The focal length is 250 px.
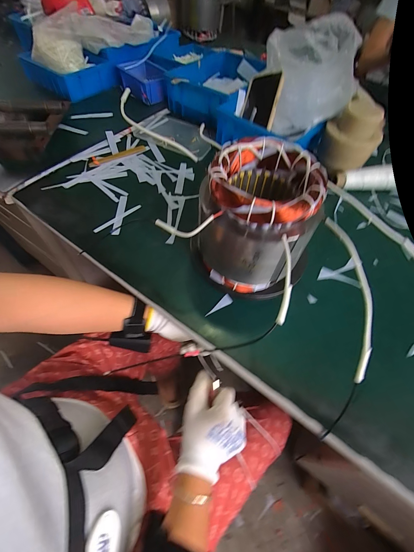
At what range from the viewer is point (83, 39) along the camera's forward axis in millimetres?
648

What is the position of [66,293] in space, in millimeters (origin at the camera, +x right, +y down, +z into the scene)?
(-190, 24, 339)

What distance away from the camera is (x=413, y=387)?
332 millimetres

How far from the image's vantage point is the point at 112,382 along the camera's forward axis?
18.61 inches

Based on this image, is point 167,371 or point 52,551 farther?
point 167,371

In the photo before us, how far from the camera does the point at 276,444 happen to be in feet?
1.699

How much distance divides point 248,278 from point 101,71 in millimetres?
720

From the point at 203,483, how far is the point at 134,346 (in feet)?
0.708

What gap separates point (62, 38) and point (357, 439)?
102.0 centimetres

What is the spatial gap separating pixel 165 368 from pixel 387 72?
147.5 centimetres

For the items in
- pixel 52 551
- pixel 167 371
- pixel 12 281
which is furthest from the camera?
pixel 167 371

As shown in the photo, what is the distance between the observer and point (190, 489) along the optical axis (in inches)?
12.21

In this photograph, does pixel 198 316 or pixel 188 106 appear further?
pixel 188 106

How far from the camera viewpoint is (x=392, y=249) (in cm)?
45.9

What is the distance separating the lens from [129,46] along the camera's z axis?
67.6 centimetres

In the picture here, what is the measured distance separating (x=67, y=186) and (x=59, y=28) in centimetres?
45.5

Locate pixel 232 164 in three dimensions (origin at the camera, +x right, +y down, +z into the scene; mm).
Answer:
(32, -139, 311)

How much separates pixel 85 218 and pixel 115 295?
173 millimetres

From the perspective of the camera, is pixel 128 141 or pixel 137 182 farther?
pixel 128 141

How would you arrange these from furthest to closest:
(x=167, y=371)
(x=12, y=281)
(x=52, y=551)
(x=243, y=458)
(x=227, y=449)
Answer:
(x=167, y=371) > (x=243, y=458) > (x=227, y=449) > (x=12, y=281) > (x=52, y=551)

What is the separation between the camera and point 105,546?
0.858 feet

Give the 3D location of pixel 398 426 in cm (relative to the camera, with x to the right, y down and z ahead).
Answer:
(23.3, 18.2, 30.3)

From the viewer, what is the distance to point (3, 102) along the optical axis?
0.561 m
